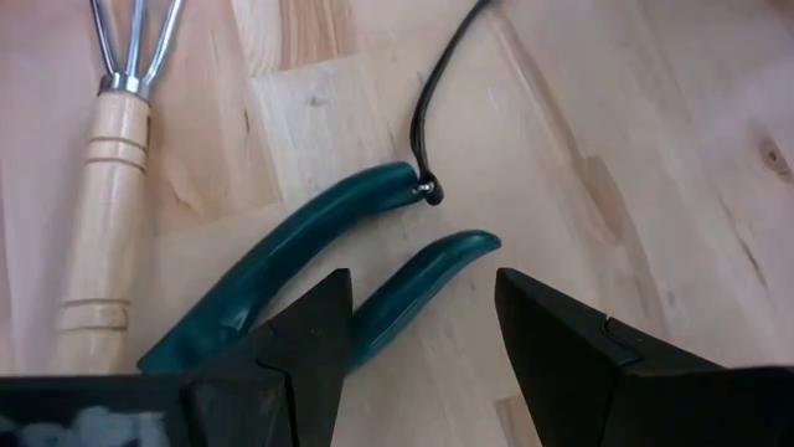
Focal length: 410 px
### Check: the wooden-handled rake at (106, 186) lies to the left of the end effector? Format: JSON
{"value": true}

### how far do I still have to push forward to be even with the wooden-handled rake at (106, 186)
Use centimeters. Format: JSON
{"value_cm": 2}

